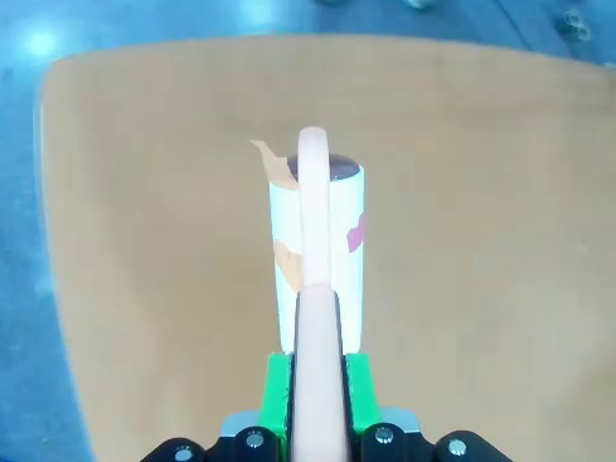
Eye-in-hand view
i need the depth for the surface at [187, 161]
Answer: Around 41.5 cm.
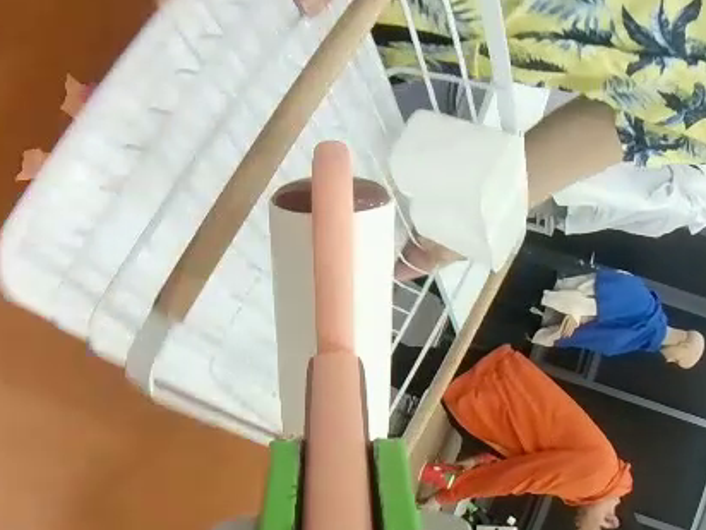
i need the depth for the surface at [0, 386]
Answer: Around 37.6 cm.
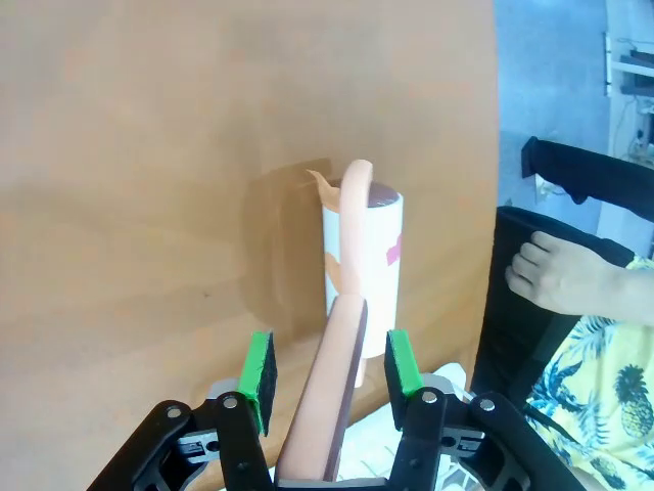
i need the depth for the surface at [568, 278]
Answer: Around 37.6 cm.
